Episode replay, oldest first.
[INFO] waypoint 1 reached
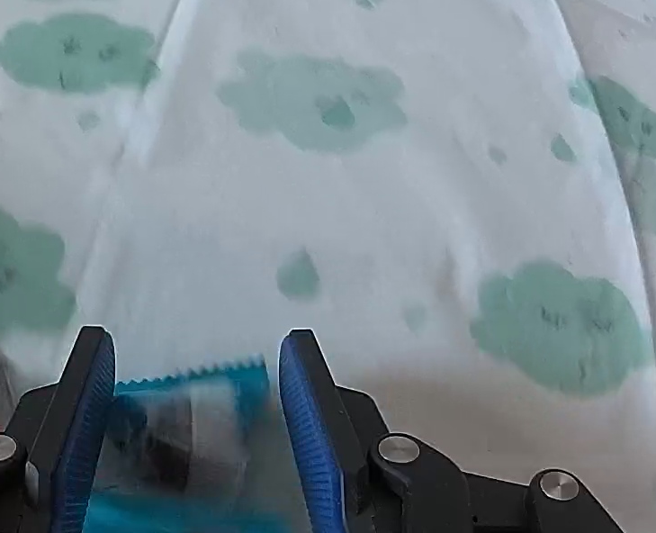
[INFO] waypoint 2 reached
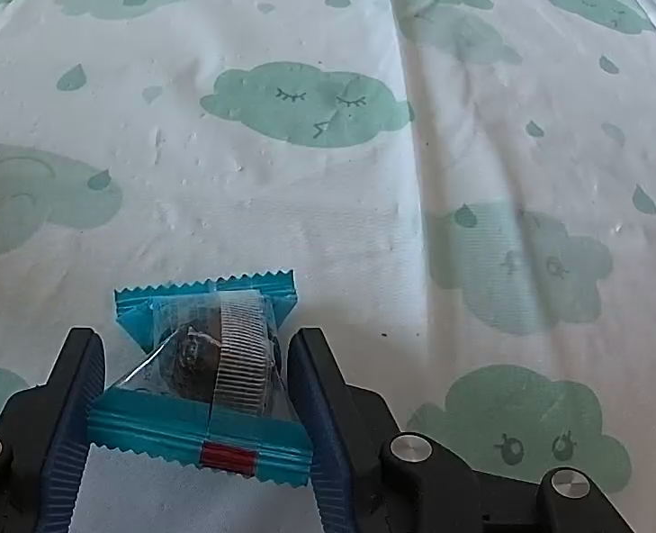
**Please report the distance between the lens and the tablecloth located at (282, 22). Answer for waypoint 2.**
0.214 m

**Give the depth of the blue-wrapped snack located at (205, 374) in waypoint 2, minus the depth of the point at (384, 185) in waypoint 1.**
-0.070 m

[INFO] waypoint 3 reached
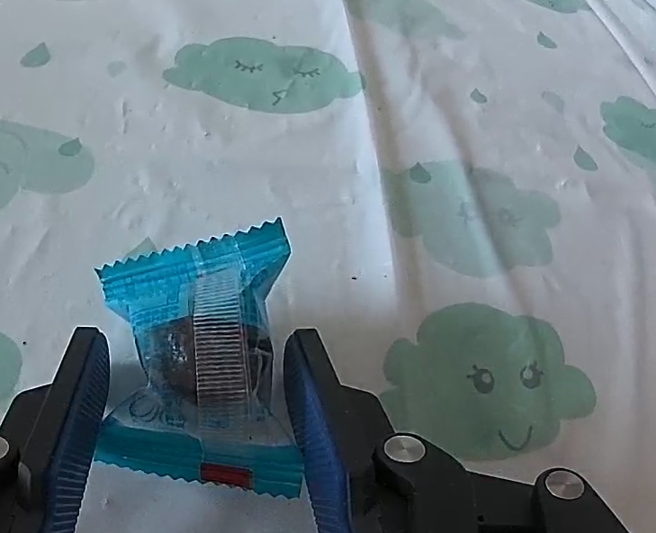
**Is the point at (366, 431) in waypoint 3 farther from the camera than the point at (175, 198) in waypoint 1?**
Nope

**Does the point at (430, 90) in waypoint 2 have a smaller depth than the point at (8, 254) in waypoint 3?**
Nope

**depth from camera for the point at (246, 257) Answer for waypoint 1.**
0.151 m

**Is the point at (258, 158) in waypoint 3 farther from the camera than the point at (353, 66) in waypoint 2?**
Nope

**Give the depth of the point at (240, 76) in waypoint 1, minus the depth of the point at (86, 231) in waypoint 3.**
0.040 m

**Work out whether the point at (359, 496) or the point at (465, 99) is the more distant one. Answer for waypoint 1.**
The point at (465, 99)

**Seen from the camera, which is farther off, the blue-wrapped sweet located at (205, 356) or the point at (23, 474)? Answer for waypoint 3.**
The blue-wrapped sweet located at (205, 356)

